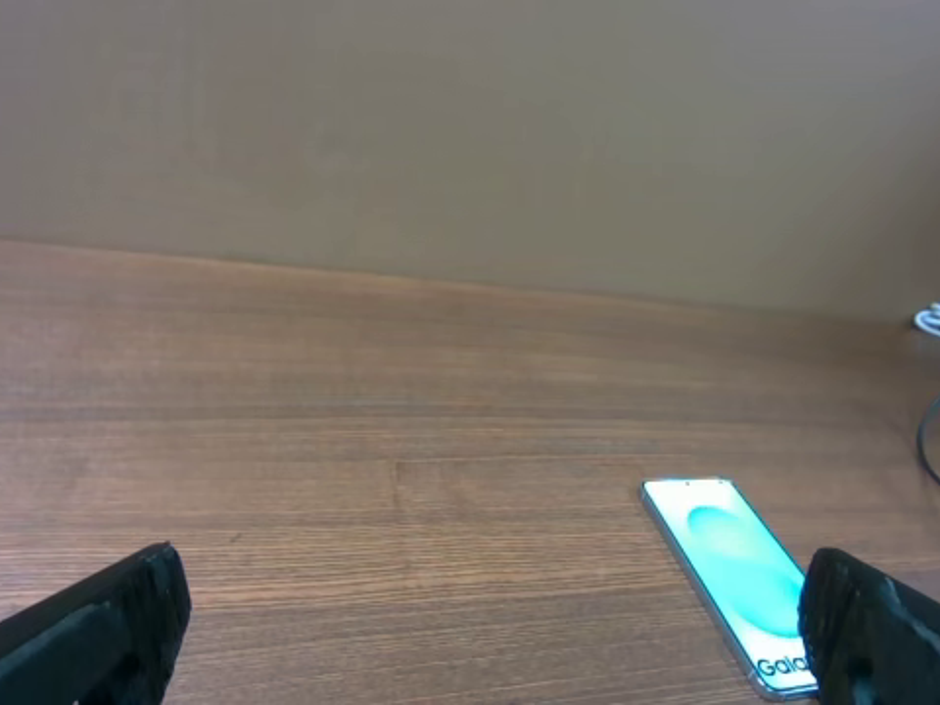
- Need the left-right offset of the phone wrt the fingertips.
- Roughly 13.4cm right for the phone.
- What's the approach-axis offset to the phone from the fingertips?
- 19.7cm forward.
